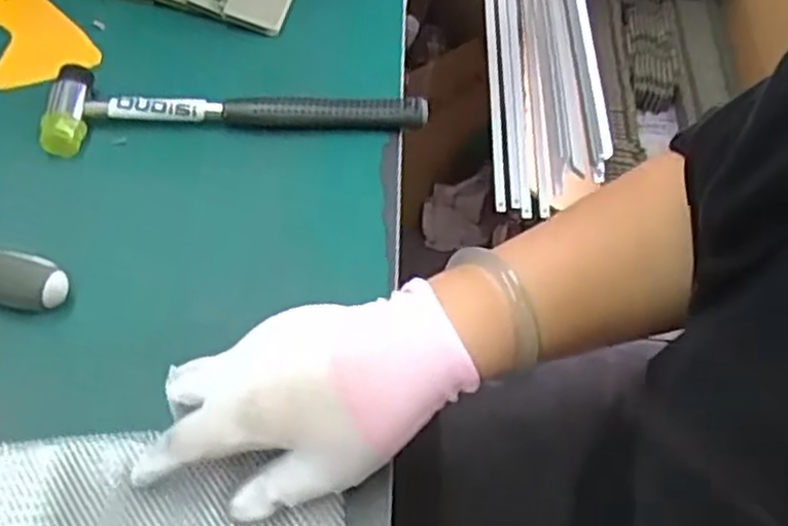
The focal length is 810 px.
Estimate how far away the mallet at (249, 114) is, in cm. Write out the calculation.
Endpoints: (43, 111), (429, 111)
True size ≈ 25.8 cm
Size in the image = 429 - 43 = 386 px
Distance = focal length · true size / size in the image = 810 · 25.8 / 386 = 54.1 cm
